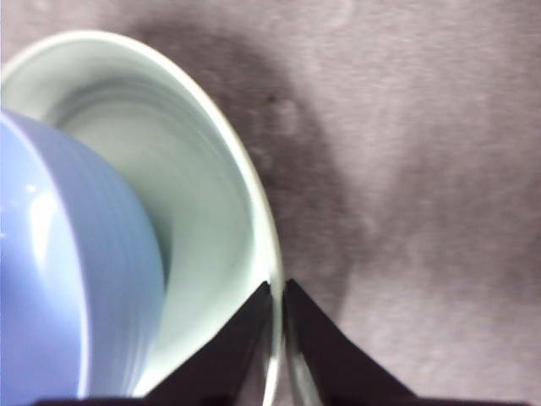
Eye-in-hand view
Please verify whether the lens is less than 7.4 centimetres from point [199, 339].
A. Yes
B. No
B
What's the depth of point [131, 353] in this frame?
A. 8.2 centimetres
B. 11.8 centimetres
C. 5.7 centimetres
B
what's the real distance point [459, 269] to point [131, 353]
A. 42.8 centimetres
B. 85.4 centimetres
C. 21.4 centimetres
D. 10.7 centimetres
D
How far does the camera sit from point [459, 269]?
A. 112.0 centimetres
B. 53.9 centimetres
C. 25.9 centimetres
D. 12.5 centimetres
D
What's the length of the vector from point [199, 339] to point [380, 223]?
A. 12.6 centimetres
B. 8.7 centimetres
B
